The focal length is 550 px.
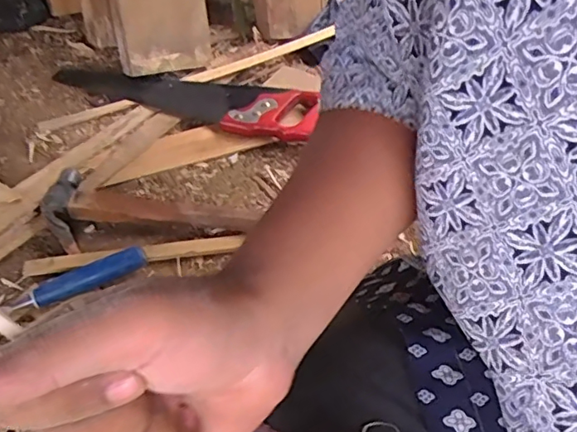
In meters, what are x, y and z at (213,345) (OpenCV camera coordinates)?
(-0.028, 0.048, 0.203)

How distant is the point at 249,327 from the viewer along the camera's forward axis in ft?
0.72

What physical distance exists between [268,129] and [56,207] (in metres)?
0.27

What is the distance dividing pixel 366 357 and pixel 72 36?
0.78 metres

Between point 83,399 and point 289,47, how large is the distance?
0.71 meters

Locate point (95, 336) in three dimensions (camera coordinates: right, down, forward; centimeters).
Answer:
(-6.5, 4.0, 18.2)

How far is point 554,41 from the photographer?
195 mm

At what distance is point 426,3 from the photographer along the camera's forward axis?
9.96 inches

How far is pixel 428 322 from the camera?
0.30 metres

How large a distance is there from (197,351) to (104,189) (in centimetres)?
47.7

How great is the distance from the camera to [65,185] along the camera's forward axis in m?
0.60

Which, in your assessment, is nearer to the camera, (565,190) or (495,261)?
(565,190)

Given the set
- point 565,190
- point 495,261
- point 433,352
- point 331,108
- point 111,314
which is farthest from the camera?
point 331,108

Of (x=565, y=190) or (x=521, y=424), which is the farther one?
(x=521, y=424)

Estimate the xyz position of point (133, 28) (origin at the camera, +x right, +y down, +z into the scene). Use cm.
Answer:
(-21.3, -25.7, 74.1)

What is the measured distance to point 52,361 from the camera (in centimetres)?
17.7

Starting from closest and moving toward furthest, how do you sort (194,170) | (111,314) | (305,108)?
(111,314), (194,170), (305,108)

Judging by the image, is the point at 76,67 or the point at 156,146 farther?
the point at 76,67

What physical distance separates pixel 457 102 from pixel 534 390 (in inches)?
5.12

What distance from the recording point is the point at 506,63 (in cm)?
21.0

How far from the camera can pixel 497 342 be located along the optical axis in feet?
0.84

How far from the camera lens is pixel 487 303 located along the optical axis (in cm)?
25.7

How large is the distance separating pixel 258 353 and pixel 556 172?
139mm
